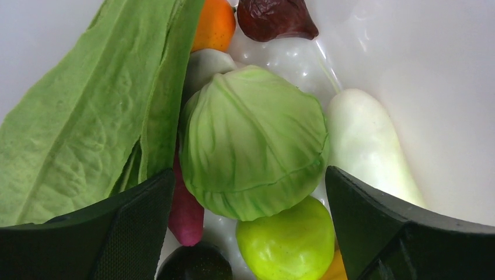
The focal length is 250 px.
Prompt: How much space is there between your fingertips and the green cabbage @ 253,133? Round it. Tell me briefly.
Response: Roughly 0.03 meters.

